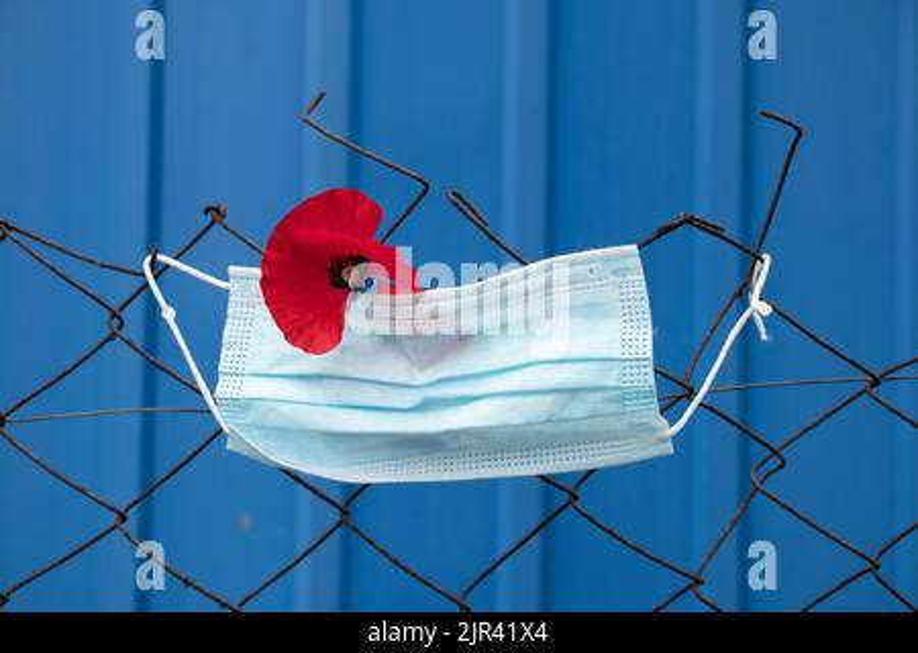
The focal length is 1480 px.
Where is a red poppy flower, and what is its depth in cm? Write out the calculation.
Location: (325, 266)
Opposite edges: (286, 337), (364, 194)
Size in pixels = sqrt((364 - 286)^2 + (337 - 194)^2) = 163 px
Actual size ≈ 6.5 cm
Distance = focal length * actual size / size in pixels = 1480 * 6.5 / 163 = 59.0 cm
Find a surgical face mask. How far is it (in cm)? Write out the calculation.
Location: (455, 376)
Opposite edges: (205, 394), (761, 327)
Size in pixels = sqrt((761 - 205)^2 + (394 - 327)^2) = 560 px
Actual size ≈ 22.8 cm
Distance = focal length * actual size / size in pixels = 1480 * 22.8 / 560 = 60.3 cm
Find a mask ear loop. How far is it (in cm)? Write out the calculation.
Location: (731, 337)
Opposite edges: (668, 437), (770, 256)
Size in pixels = sqrt((770 - 668)^2 + (437 - 256)^2) = 208 px
Actual size ≈ 8.2 cm
Distance = focal length * actual size / size in pixels = 1480 * 8.2 / 208 = 58.3 cm
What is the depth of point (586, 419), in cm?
59.0
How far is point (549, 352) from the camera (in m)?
0.592
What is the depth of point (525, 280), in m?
0.593
